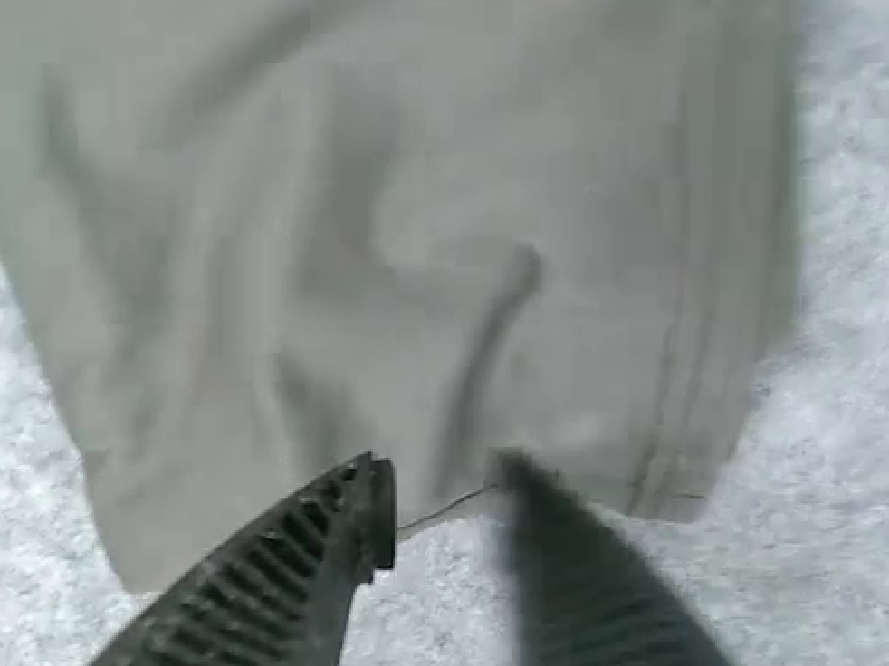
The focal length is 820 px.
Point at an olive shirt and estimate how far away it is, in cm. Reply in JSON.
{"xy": [382, 219], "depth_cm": 19.7}
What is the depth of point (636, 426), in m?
0.218
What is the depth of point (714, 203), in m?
0.201
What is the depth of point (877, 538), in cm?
23.1
